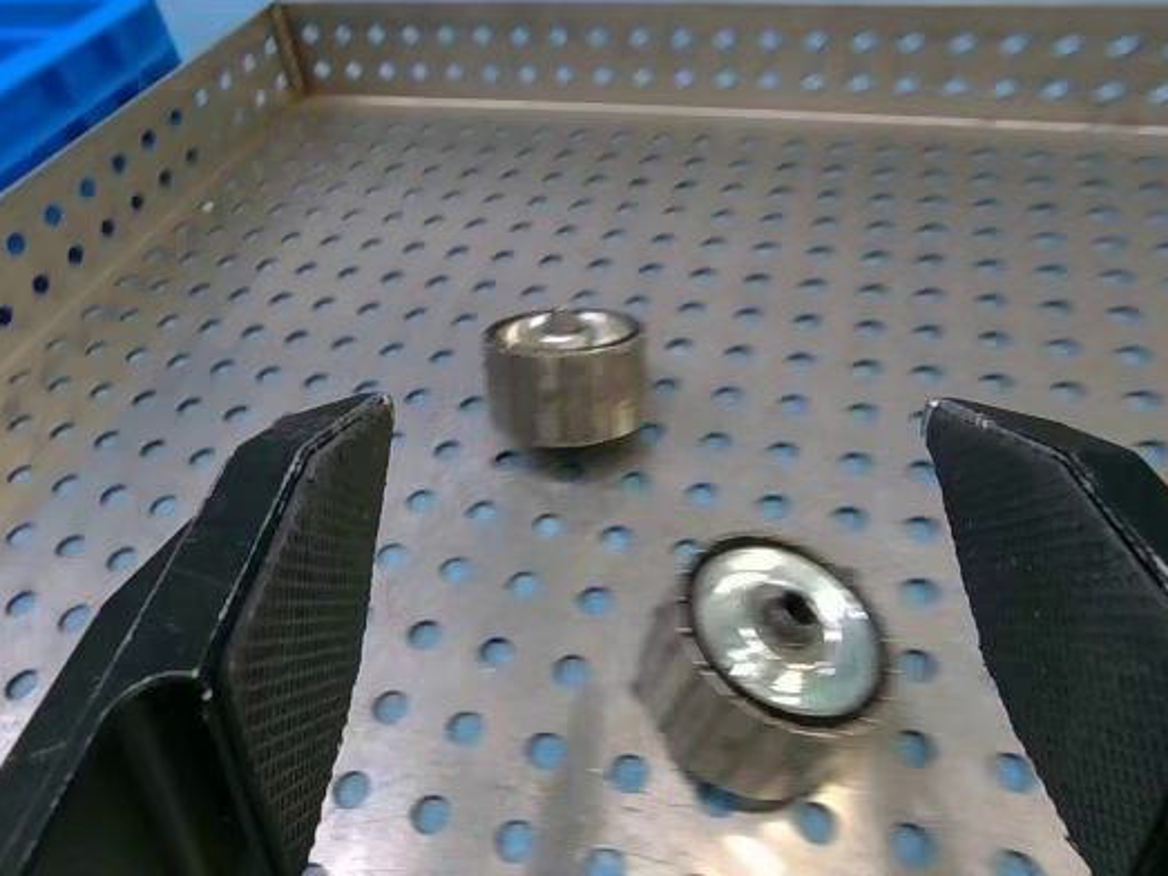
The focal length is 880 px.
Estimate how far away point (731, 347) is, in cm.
22.3
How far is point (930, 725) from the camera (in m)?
0.147
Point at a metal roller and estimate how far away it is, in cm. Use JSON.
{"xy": [762, 664], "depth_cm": 13.0}
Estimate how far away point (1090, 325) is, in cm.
21.1
